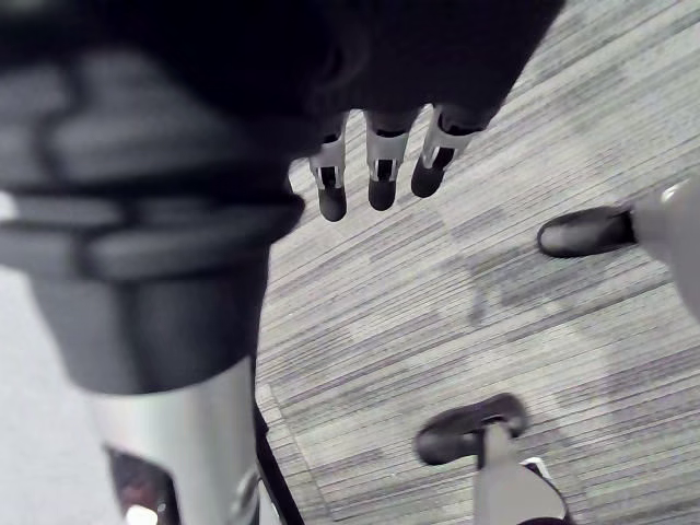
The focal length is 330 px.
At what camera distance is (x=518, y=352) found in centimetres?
56.3

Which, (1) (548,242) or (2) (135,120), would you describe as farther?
(1) (548,242)

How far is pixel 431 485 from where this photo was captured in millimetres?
609

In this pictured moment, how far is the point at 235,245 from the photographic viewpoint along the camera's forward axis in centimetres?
7.3

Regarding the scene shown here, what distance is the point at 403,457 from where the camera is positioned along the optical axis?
0.628 meters

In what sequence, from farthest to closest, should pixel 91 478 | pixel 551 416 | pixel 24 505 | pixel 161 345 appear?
1. pixel 551 416
2. pixel 91 478
3. pixel 24 505
4. pixel 161 345

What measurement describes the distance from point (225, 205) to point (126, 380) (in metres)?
0.050

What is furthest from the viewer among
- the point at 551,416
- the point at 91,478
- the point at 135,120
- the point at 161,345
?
the point at 551,416

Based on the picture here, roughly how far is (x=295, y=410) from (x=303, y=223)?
1.305 ft

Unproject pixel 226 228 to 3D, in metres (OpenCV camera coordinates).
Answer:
(-0.024, -0.010, 0.070)

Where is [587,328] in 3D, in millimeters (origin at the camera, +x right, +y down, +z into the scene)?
(398, 87, 528)

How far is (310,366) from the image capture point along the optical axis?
0.690 metres

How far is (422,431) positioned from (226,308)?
0.631 metres

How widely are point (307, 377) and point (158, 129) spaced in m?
0.685

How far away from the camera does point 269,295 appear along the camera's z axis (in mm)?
721

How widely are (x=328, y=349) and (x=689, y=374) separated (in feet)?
1.910

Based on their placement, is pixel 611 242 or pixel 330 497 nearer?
pixel 611 242

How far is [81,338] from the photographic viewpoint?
0.245ft

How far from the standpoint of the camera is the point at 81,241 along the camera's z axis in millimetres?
62

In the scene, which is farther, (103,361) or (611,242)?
(611,242)

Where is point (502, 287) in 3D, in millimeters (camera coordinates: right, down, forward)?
(279, 22, 566)

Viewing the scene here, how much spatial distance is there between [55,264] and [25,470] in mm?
540

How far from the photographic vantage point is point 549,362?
1.800 ft
